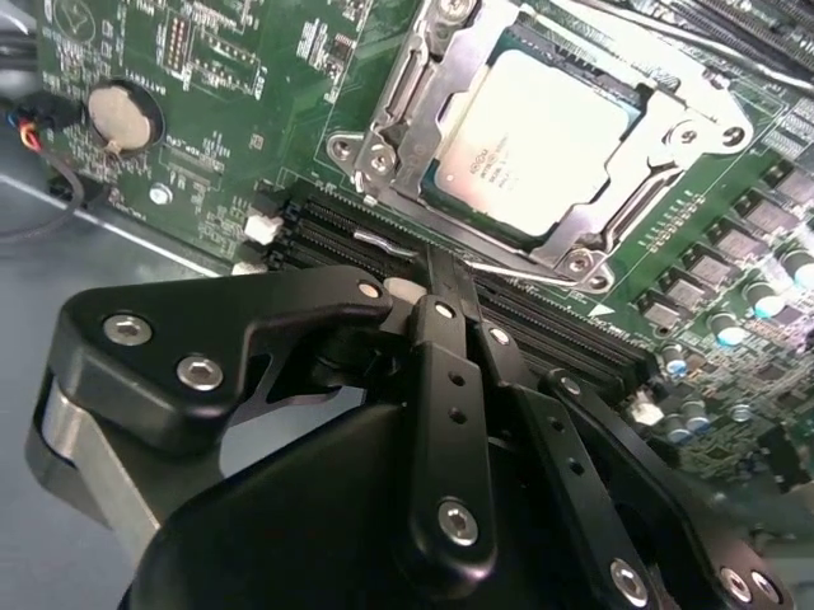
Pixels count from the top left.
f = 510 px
- Should someone behind the camera, looking the same way, grab the cpu at pixel [534, 134] with their right or left hand if they want to reach across their body?
[A] right [B] left
- [B] left
- Would rotating the camera to the right push the green motherboard at pixel [218, 191] further from the centre of view?
[A] no [B] yes
- [B] yes
